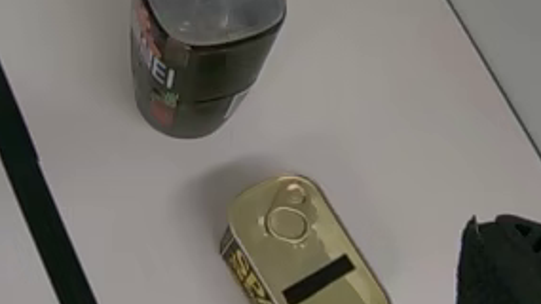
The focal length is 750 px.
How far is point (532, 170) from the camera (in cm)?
49.4
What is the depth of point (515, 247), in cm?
10.1
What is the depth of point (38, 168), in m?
0.426
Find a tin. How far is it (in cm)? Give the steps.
Pixel: (308, 272)
Opposite edges: (251, 303), (350, 239)
Apparent span = sqrt((350 - 251)^2 + (303 - 239)^2) = 118 px
Physical span ≈ 6.3 cm
Distance from the camera = focal length * physical span / apparent span = 750 * 6.3 / 118 = 40.0 cm
